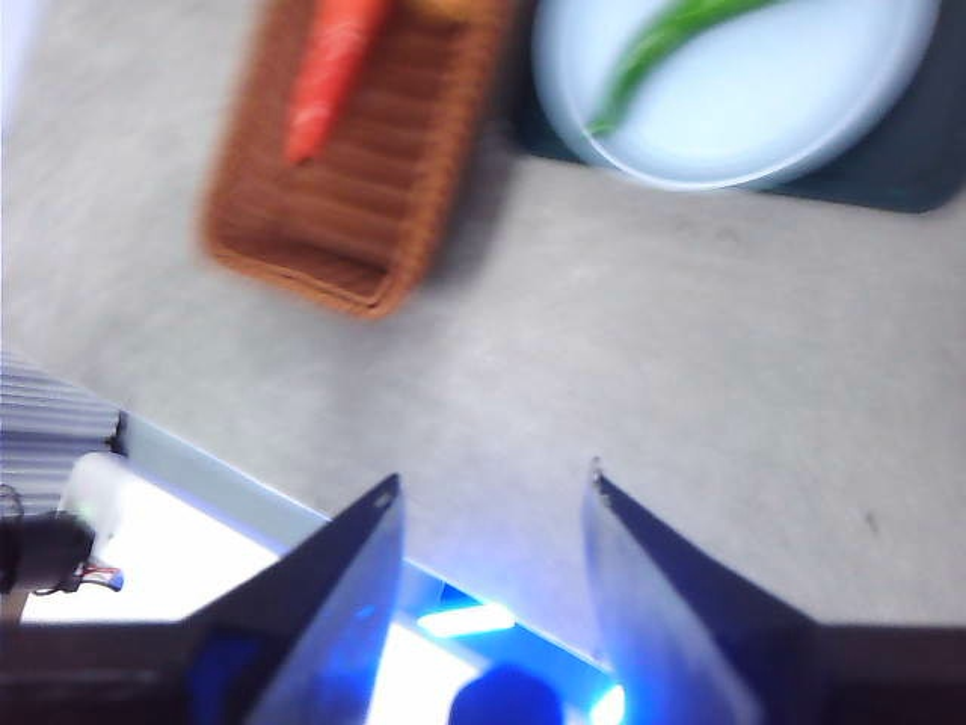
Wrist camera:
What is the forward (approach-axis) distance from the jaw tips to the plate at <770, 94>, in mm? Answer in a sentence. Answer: Counting only the direction the gripper points, the plate at <770, 94> is ahead of the jaw tips by 301 millimetres.
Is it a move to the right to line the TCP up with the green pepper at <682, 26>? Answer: Yep.
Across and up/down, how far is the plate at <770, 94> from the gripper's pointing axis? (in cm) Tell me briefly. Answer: You'd move 15.2 centimetres right and 7.2 centimetres up.
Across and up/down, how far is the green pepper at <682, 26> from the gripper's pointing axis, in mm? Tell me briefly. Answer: Go 105 millimetres right and 108 millimetres up.
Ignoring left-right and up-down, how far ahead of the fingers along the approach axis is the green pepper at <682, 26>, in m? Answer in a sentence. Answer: Moving straight along its axis, the tool tip reaches the level of the green pepper at <682, 26> after 0.322 metres.
